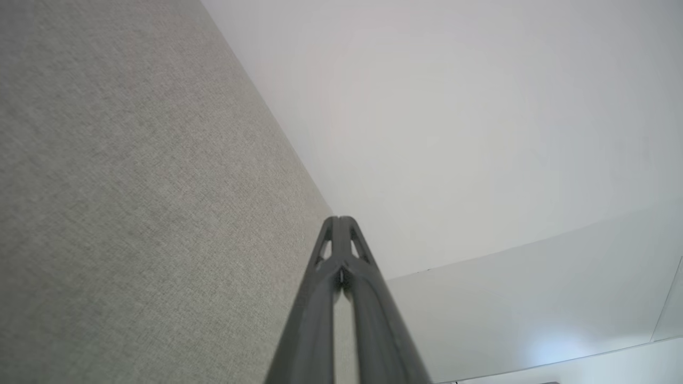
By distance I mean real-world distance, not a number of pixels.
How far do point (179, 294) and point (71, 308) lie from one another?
56 millimetres

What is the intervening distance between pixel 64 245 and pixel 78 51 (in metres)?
0.127

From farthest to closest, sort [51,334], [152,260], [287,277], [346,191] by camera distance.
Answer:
[346,191] → [287,277] → [152,260] → [51,334]

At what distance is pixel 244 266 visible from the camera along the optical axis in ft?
0.750

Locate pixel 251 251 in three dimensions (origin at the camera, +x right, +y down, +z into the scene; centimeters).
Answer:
(-7.9, 6.4, 24.3)

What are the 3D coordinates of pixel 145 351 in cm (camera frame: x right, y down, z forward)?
(-10.9, 9.7, 14.4)

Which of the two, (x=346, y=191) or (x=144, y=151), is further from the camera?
(x=346, y=191)

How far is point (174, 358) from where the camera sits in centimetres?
15.6

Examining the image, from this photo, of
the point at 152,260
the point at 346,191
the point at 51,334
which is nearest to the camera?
the point at 51,334

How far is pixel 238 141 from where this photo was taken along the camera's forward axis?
0.282 metres

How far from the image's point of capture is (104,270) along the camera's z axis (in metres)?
0.140

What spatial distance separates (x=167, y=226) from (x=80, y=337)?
0.245 ft

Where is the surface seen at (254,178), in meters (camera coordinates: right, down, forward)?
(-0.091, -0.005, 0.288)

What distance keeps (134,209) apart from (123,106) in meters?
0.075

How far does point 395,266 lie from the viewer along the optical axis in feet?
2.672

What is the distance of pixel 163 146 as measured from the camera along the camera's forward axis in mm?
198

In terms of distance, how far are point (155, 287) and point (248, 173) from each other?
0.143 meters

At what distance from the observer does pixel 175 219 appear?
0.186 meters

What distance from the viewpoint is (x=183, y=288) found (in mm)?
175

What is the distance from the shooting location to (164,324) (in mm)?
157

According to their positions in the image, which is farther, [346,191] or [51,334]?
[346,191]
